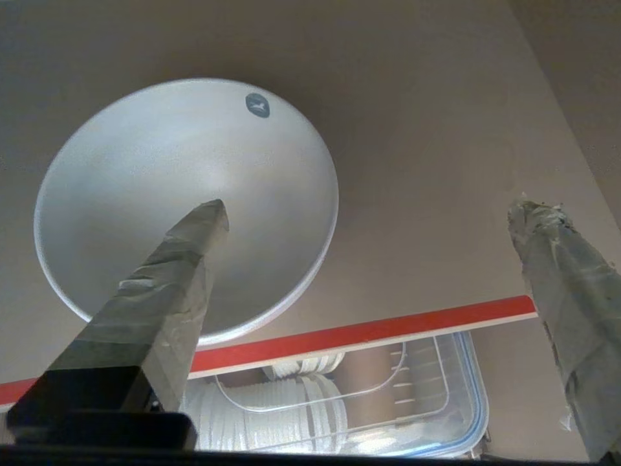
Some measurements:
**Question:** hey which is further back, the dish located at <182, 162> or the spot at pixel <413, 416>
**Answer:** the spot at pixel <413, 416>

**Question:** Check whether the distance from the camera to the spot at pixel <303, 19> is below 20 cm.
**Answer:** nope

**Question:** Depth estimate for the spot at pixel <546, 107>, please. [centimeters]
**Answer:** 25.9 cm

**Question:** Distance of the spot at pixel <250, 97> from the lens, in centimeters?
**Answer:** 20.5 cm

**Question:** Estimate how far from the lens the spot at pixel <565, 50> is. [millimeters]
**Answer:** 239 mm

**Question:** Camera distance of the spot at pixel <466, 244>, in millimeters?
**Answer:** 225 mm

